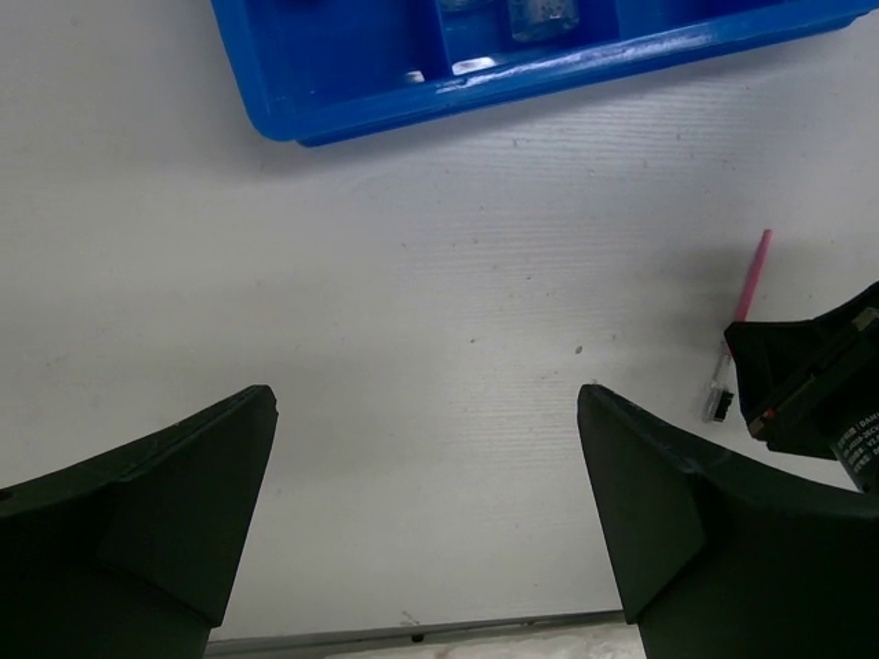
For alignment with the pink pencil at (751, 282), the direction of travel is right.
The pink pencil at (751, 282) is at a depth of 13.8in.
